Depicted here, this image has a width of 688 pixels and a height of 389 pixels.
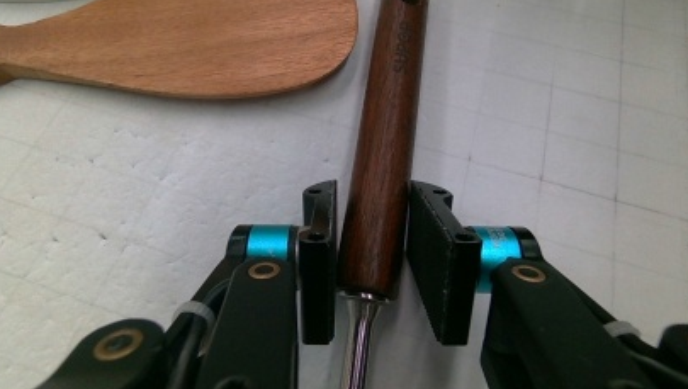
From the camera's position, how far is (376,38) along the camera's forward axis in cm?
11.4

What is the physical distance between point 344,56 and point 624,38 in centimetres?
11.0

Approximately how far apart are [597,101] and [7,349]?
20.2cm

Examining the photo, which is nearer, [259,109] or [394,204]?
[394,204]

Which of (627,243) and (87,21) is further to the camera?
(87,21)

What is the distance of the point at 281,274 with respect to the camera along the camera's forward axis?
6.5cm

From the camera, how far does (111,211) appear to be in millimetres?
116

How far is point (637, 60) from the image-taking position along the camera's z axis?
0.14 metres

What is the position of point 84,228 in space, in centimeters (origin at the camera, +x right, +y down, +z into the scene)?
(-8.1, 1.1, 11.3)

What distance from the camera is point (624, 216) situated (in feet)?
0.38

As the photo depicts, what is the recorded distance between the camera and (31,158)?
122mm

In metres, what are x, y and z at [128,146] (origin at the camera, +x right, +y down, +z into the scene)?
(-0.074, -0.016, 0.124)

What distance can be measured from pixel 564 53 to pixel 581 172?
0.165 feet

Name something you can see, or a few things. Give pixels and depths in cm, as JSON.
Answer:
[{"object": "metal shaft", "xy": [359, 350], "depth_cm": 8.3}]

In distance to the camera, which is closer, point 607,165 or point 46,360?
point 46,360

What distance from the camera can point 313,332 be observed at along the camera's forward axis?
79mm

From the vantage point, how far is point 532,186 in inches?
4.73
